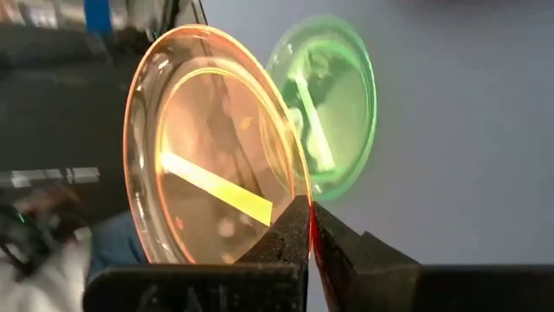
Compared with point x=267, y=103, is point x=364, y=127 farther from the camera?
1: No
2: Yes
=> 2
Point x=149, y=22 vs point x=520, y=249, which is nearer the lens?
1: point x=149, y=22
2: point x=520, y=249
=> 2
In terms of depth, which comes first from the camera: point x=222, y=233 or point x=397, y=207?
1: point x=397, y=207
2: point x=222, y=233
=> 2
Depth estimate for point x=254, y=178, please.
1: 3.3 inches
2: 9.1 inches
3: 5.5 inches
4: 15.1 inches
=> 3
Measure the straight-line distance from point x=149, y=22 to point x=222, y=233.
1: 29.9 inches
2: 63.8 inches
=> 1
Please give distance of point x=364, y=127 from point x=397, y=207.
1: 0.5 inches
2: 2.4 inches
3: 1.1 inches
=> 2
how far away is point x=254, y=178 from point x=520, y=249
1: 3.5 inches
2: 5.2 inches
=> 2
